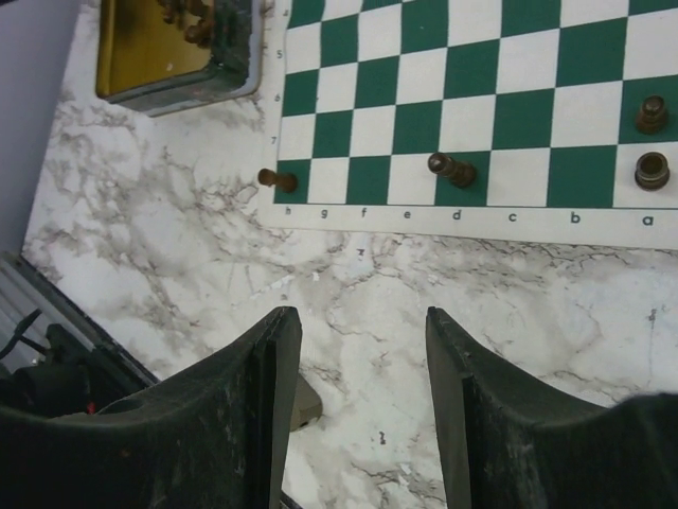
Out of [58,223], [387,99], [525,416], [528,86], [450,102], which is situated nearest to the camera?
[525,416]

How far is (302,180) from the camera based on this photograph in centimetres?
38.3

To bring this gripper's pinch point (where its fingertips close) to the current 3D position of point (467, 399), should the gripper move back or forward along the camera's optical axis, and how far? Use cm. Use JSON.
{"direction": "back", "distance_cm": 7.2}

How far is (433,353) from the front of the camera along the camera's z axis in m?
0.123

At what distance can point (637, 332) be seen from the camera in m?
0.241

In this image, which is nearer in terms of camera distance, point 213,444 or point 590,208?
point 213,444

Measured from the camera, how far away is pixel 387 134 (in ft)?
1.111

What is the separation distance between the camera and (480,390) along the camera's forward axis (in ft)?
0.254

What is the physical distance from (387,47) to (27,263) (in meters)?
0.584

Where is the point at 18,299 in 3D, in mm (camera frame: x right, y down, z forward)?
(-437, 62, 663)

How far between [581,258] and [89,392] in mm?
522

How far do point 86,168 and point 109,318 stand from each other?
188mm

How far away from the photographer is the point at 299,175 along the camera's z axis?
15.16 inches

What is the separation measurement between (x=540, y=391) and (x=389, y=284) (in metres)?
0.257

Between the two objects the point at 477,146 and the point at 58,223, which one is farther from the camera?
the point at 58,223

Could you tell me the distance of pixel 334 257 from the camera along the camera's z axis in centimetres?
36.3

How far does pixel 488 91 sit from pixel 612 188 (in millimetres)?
101

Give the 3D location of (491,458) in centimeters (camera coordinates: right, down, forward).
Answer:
(2.1, 2.8, 6.0)

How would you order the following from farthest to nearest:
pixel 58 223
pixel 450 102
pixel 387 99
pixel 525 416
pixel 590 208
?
pixel 58 223 → pixel 387 99 → pixel 450 102 → pixel 590 208 → pixel 525 416

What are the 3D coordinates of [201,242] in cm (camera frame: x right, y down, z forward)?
(-13.0, -1.2, 45.3)

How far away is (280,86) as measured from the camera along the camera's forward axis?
1.318ft

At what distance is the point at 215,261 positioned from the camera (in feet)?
1.449

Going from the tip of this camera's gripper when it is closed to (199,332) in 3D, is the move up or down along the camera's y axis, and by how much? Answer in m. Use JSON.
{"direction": "down", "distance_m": 0.055}

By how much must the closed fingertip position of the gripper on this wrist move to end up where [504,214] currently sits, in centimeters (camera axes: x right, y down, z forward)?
(9.8, -4.5, 13.7)

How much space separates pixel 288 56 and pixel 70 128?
36.2 centimetres

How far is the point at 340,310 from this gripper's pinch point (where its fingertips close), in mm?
209
